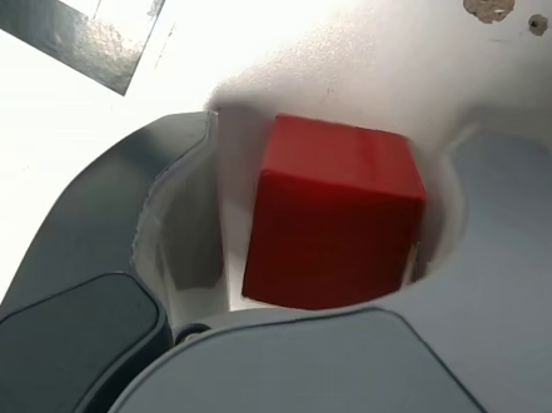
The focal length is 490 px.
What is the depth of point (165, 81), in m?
0.154
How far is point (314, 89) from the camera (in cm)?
14.5
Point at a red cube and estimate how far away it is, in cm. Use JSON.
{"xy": [342, 198], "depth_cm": 11.3}
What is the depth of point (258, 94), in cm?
14.9
